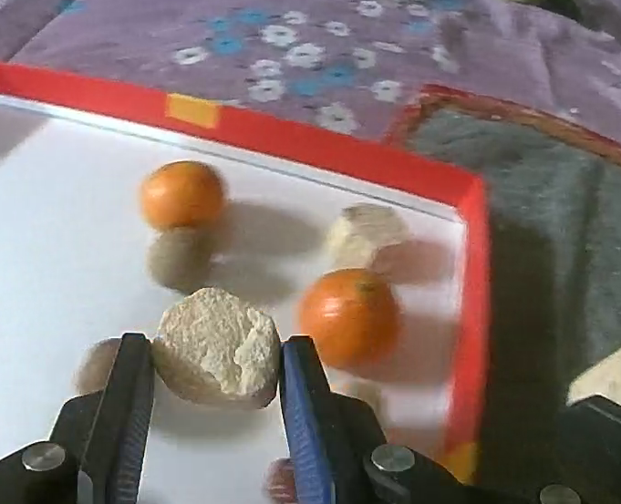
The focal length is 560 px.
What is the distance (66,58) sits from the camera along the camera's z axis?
11.84 inches

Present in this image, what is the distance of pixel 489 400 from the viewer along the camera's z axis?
20.2cm

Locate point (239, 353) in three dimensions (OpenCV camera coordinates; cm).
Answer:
(-1.5, 2.2, 11.7)

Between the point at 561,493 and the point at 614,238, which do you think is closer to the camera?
the point at 561,493

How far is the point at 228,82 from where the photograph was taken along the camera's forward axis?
304mm

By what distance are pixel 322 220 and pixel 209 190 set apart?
2.15 inches

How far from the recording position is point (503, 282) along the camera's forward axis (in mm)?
240

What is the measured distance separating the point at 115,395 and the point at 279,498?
79mm

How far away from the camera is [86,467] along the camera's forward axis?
74 mm

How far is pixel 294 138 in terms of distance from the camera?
0.245 metres

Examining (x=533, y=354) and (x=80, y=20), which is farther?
(x=80, y=20)

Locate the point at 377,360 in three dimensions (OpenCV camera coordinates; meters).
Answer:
(0.022, 0.035, 0.182)

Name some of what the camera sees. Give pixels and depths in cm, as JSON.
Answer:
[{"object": "red-rimmed cardboard tray", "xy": [76, 96], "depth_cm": 25.3}, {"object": "dull brown round fruit", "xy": [178, 260], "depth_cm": 19.0}]

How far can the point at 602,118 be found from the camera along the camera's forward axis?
1.139ft

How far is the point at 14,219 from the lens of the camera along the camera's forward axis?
0.694ft

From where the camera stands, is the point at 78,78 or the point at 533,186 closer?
the point at 78,78

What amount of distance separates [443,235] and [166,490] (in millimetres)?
157

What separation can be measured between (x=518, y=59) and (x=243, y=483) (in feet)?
1.141
